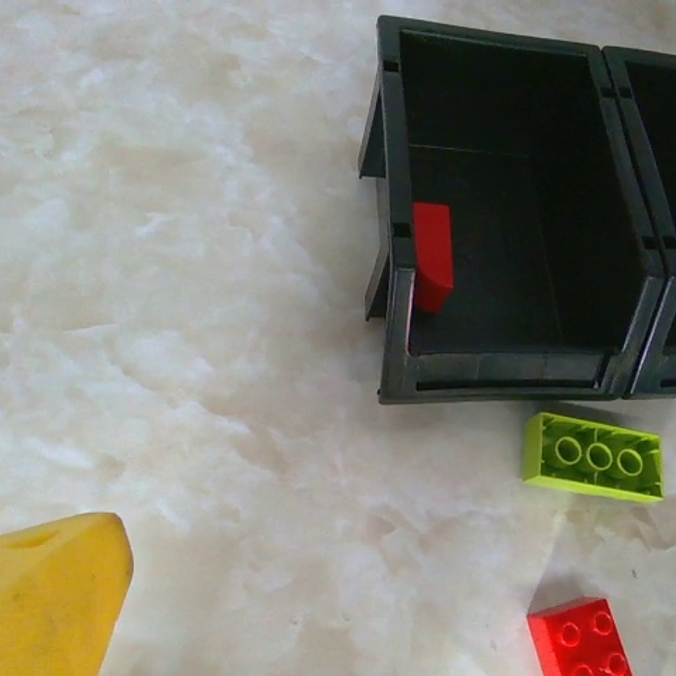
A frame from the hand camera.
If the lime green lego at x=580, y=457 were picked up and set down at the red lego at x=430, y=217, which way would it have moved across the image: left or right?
left

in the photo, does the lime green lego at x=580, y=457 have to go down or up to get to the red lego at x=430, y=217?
up

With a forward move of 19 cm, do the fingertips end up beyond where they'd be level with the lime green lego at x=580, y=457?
yep

